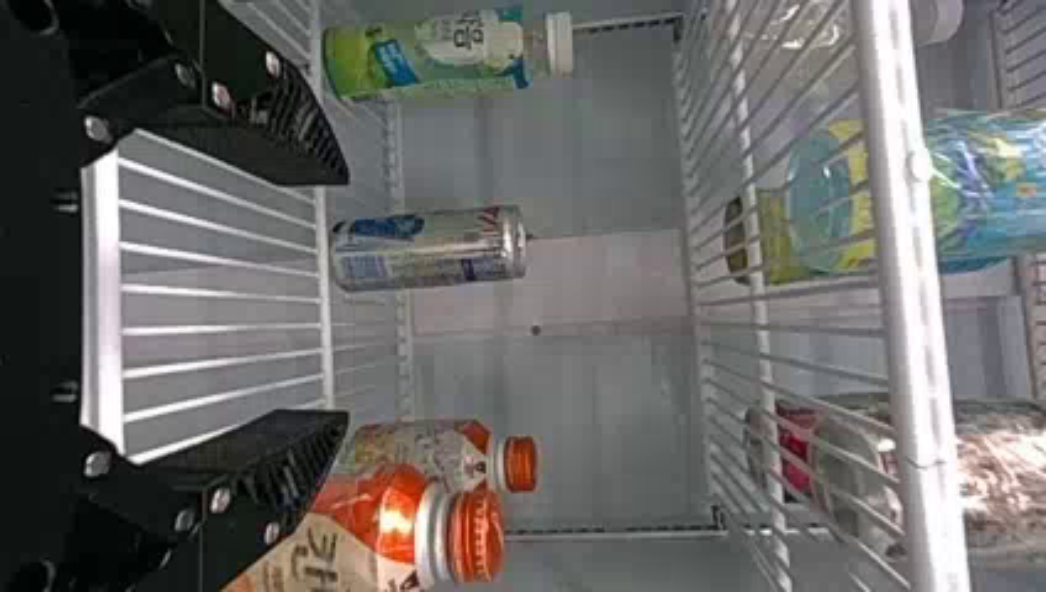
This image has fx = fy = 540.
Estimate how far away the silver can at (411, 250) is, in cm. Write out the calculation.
Real span ≈ 13.3 cm
Opposite edges: (331, 258), (523, 241)
Span in pixels = sqrt((523 - 331)^2 + (258 - 241)^2) = 193 px
Distance from the camera = focal length * real span / span in pixels = 540 * 13.3 / 193 = 37.2 cm
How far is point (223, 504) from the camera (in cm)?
11.5
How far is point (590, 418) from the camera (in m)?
0.511
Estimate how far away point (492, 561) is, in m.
0.233
